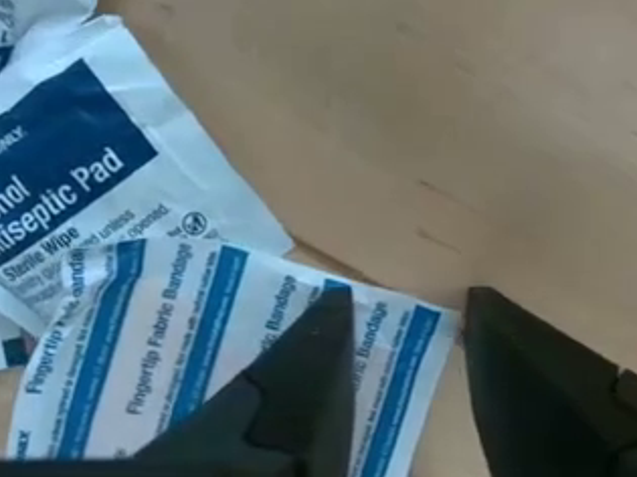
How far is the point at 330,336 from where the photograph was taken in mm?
86

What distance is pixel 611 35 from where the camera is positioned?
0.306 ft

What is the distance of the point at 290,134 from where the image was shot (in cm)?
10.3

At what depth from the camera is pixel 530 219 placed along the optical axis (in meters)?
0.102

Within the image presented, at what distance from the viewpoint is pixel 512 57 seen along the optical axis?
9.6cm

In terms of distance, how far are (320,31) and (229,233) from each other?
3.5 centimetres

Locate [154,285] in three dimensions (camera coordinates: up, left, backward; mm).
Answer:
(-8, 26, -109)

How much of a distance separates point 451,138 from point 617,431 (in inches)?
2.03

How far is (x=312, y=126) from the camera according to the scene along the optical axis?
0.102 metres

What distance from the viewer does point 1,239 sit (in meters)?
0.105

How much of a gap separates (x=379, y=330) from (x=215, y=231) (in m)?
0.031

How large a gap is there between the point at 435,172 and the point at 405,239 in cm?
1.2

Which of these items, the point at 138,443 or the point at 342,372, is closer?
the point at 342,372

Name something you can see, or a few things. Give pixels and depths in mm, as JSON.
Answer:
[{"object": "blue-striped bandage sachet", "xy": [180, 356], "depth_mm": 115}, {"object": "alcohol pad sachet", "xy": [23, 174], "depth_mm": 101}]

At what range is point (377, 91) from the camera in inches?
3.92

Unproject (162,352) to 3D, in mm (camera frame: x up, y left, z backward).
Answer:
(-19, 26, -114)
